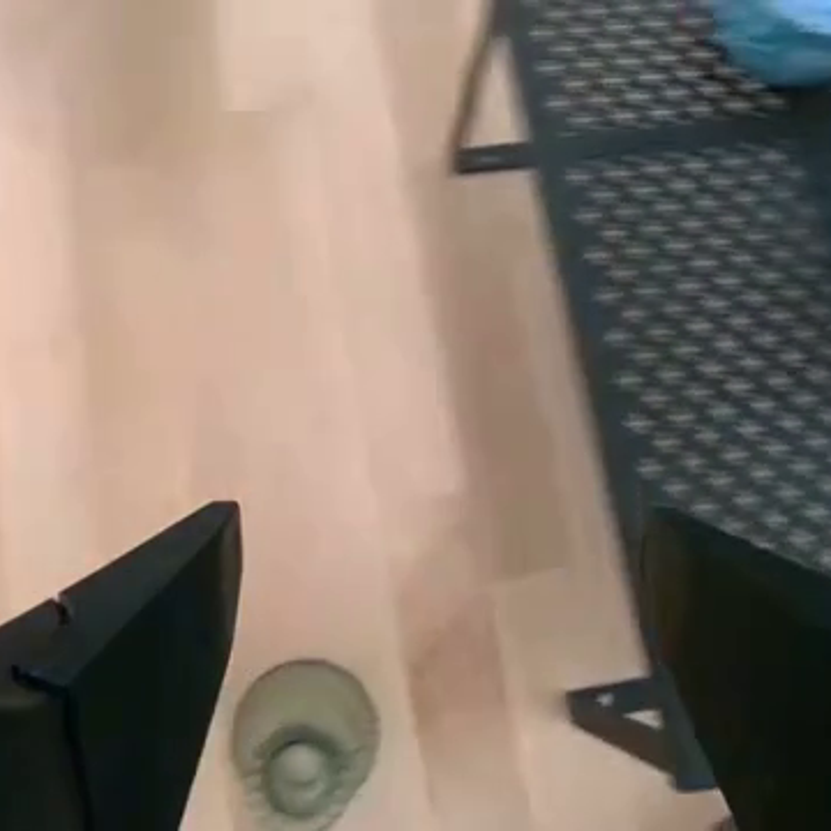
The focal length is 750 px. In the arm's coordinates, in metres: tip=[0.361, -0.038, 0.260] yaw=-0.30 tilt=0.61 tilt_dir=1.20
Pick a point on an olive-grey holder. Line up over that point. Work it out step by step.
Olive-grey holder: pixel (305, 737)
Going straight down, the gripper lands at: (371, 588)
Error right in the image ≈ -0.030 m
Error up in the image ≈ -0.066 m
Image right, in the arm's axes = (cos(yaw), sin(yaw)) = (cos(-0.30), sin(-0.30)) = (0.955, -0.296)
Image up, in the arm's axes = (-sin(yaw), cos(yaw)) = (0.296, 0.955)
Move = error right × image right + error up × image up = -0.030 × (0.955, -0.296) + (-0.066) × (0.296, 0.955) = (-0.048, -0.054) m
Target = tip + move = (0.361, -0.038) + (-0.048, -0.054) = (0.313, -0.092) m
Distance to move = √((-0.048)² + (-0.054)²) = 0.072 m
Lined up before moving (within 0.02 m)? 0.072 ≥ 0.02, so no
